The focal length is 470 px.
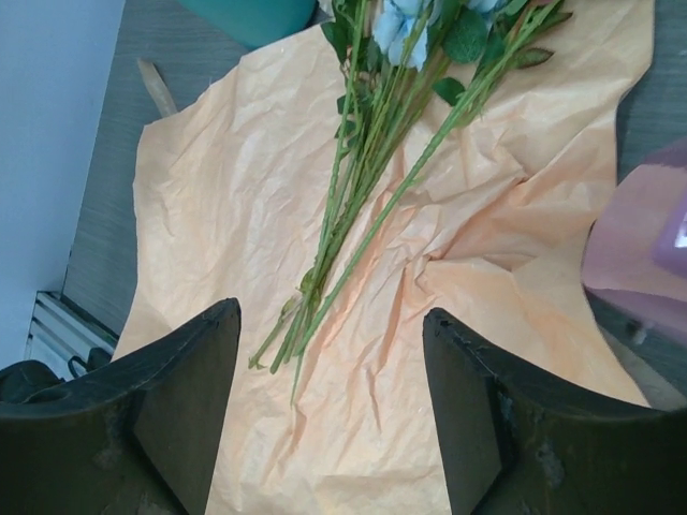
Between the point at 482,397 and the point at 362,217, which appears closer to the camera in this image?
the point at 482,397

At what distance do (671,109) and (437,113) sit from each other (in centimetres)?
14.8

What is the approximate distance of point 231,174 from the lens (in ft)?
1.548

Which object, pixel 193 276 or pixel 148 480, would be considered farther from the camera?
pixel 193 276

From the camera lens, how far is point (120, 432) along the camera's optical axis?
6.9cm

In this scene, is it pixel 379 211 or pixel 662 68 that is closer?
pixel 662 68

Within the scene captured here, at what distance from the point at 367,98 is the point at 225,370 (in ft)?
0.997

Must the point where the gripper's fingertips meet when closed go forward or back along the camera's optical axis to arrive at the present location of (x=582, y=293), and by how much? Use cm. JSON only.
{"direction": "forward", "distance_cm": 7.2}

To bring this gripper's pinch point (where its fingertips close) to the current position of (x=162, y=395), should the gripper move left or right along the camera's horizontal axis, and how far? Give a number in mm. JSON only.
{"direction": "left", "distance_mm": 28}

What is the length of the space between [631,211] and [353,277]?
0.704 ft

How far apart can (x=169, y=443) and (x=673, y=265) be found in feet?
0.380

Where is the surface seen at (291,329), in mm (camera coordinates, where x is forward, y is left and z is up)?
(411, 46, -64)

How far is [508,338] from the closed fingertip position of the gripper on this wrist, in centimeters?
18.8

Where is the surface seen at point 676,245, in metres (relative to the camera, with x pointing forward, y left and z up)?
(0.105, -0.076, 0.003)

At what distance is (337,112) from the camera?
0.415 meters

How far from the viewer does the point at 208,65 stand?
0.531m

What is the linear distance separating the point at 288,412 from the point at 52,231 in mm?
540

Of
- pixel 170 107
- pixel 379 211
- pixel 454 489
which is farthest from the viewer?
pixel 170 107

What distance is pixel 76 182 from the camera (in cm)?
71.1

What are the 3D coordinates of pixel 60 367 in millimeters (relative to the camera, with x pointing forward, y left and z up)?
(676, 419, -163)

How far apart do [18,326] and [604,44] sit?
2.799ft

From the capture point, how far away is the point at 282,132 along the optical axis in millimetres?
446

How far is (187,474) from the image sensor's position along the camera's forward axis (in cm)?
9.9

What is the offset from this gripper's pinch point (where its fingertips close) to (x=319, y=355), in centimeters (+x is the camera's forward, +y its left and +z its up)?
(25.2, 1.6, -6.7)

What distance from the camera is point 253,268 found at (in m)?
0.460

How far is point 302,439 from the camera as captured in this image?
0.408 metres

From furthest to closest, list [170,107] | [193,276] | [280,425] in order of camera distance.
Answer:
[170,107] > [193,276] > [280,425]
